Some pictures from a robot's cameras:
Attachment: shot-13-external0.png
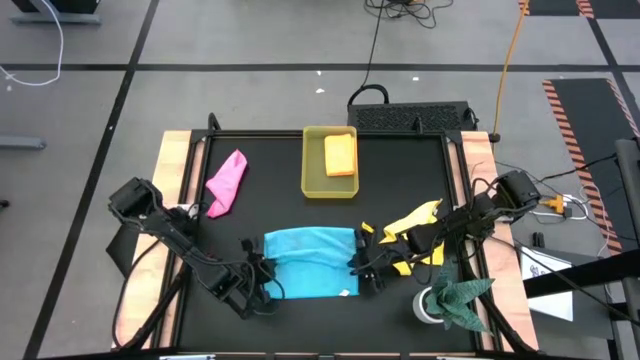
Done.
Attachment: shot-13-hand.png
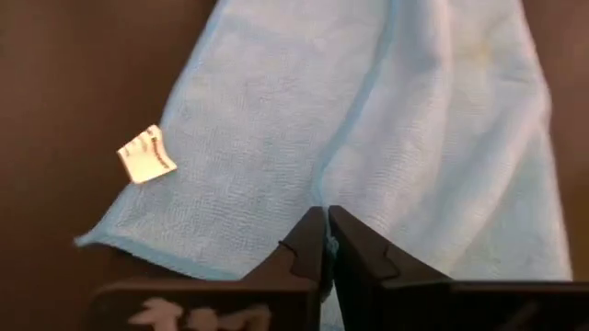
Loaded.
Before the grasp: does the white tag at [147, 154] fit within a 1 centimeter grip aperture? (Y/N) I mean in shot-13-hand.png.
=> N
